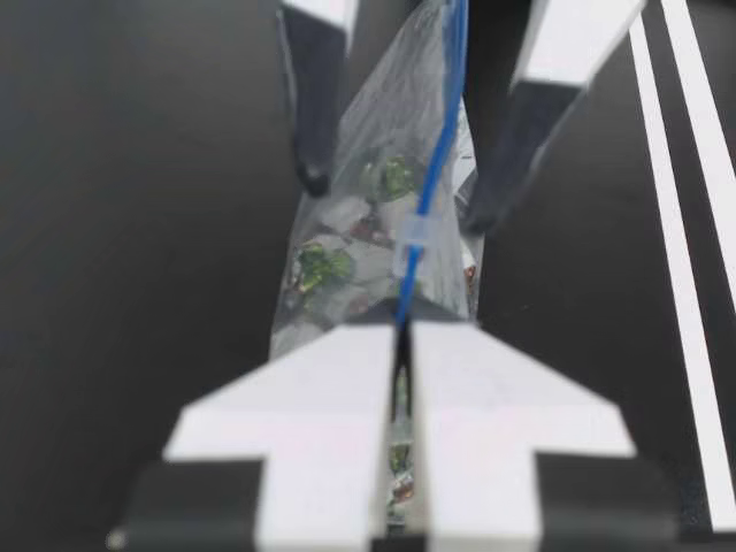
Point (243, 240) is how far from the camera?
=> 34.0 centimetres
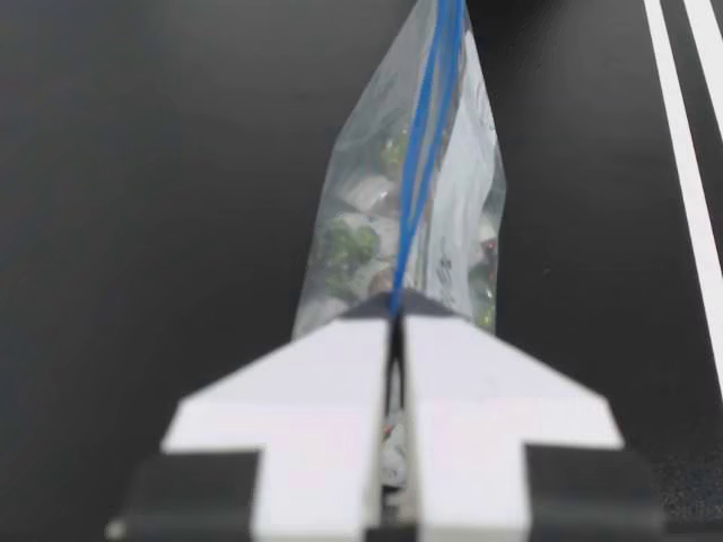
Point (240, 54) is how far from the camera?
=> 42.1 centimetres
